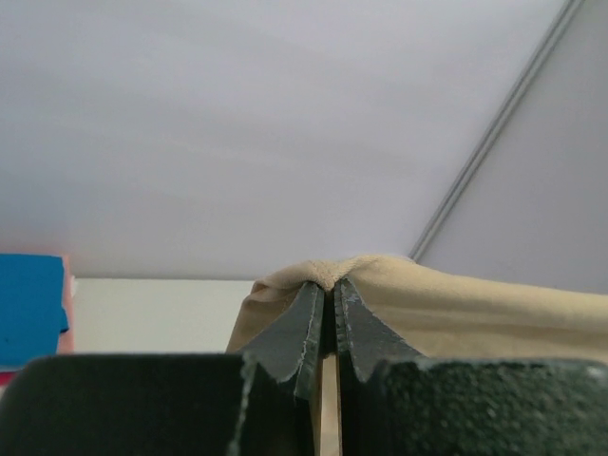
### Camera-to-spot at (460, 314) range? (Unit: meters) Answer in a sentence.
Seen from the camera, the spot at (460, 314) lies at a depth of 0.176 m.

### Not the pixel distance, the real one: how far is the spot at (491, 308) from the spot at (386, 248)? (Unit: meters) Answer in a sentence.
The distance of the spot at (491, 308) from the spot at (386, 248) is about 1.017 m.

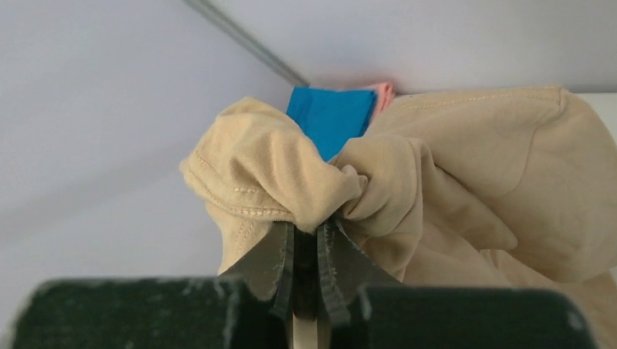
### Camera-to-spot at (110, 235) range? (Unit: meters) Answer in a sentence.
Seen from the camera, the spot at (110, 235) lies at a depth of 0.745 m.

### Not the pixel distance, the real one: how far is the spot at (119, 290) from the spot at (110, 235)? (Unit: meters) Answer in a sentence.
The distance of the spot at (119, 290) from the spot at (110, 235) is about 0.817 m.

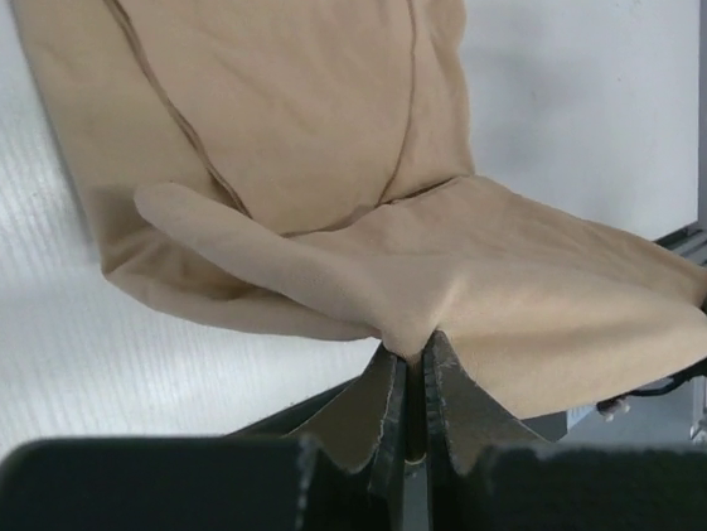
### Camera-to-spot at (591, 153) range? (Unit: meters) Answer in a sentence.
Seen from the camera, the spot at (591, 153) lies at a depth of 0.496 m.

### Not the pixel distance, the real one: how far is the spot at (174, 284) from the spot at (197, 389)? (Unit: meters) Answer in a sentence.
The distance of the spot at (174, 284) from the spot at (197, 389) is about 0.068 m.

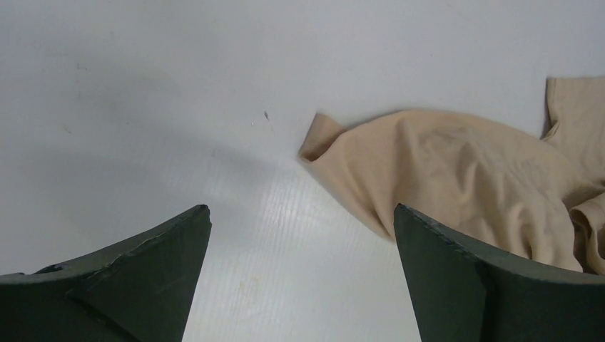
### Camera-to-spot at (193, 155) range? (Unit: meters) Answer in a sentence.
Seen from the camera, the spot at (193, 155) lies at a depth of 0.225 m.

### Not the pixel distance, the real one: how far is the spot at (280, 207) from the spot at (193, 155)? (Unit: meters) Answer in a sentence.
The distance of the spot at (280, 207) from the spot at (193, 155) is about 0.078 m.

